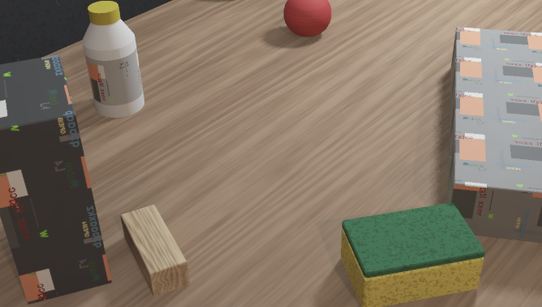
[request] Given the bottle at (112, 62) and the block at (155, 250), return the one farther from the camera.
[reply] the bottle
[request] How far off is the block at (155, 250) from the bottle at (112, 62)?
[reply] 0.248 m
[request] Could you estimate how far the sponge at (410, 255) is from the camera?
[reply] 0.535 m
[request] The box at (39, 176) to the sponge at (410, 255), how far?
[reply] 0.270 m
[request] Work out how far the surface at (81, 219) is from the surface at (47, 147).
[reply] 0.068 m
[request] From where this photo was taken, how far away is the box at (39, 176)?
[reply] 0.502 m
